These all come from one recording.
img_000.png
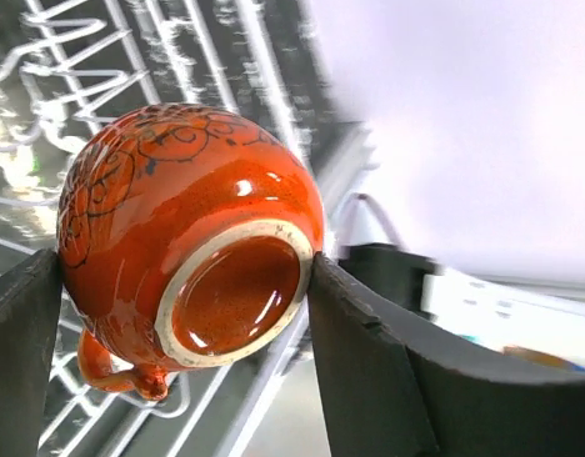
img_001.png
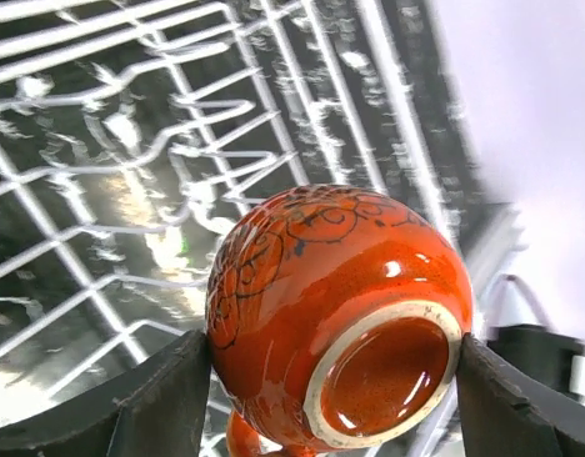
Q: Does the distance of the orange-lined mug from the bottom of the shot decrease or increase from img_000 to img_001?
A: decrease
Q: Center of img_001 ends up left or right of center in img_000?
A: left
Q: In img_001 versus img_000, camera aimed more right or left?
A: left
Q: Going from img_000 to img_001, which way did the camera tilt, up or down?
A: up
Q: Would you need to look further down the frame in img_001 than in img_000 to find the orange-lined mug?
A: yes
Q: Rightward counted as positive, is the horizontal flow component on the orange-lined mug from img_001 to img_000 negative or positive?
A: negative
